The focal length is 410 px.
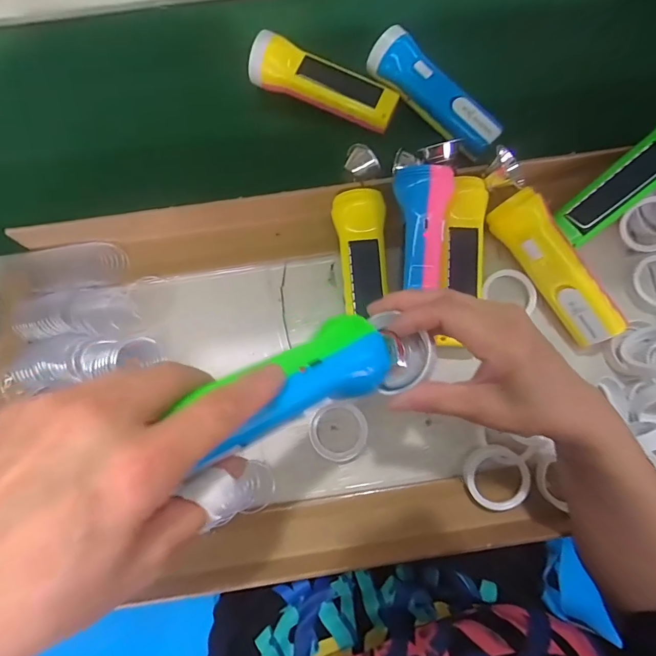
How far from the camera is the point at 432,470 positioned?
38.0 cm

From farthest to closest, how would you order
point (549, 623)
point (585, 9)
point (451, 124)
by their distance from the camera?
point (585, 9) → point (451, 124) → point (549, 623)

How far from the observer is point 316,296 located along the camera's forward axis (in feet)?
1.343

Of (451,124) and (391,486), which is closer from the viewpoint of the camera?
(391,486)

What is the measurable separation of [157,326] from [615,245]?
45.1 centimetres

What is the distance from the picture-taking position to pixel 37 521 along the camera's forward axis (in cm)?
12.2

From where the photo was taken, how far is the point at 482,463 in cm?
37.1

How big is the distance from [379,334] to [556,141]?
57.8 centimetres

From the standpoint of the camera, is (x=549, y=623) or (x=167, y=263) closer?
(x=549, y=623)

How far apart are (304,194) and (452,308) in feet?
0.733

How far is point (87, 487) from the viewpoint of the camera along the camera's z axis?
0.126 m

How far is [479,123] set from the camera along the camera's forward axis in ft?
1.351

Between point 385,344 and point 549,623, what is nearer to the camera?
point 385,344

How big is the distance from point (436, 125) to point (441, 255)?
163 millimetres

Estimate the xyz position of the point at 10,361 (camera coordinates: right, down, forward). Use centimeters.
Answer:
(-29.7, 3.1, 38.0)

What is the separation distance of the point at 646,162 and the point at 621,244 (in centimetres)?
7.7

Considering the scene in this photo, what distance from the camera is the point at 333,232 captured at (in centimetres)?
39.7

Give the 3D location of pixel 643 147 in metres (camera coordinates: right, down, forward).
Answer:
(0.269, -0.154, 0.346)

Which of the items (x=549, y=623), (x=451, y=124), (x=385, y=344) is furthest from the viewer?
(x=451, y=124)

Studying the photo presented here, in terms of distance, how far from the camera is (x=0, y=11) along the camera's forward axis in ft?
1.616

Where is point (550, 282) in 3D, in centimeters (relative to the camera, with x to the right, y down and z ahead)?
(20.9, -4.3, 38.1)

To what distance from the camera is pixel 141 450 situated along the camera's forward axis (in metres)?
0.134

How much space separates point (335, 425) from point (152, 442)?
264 mm
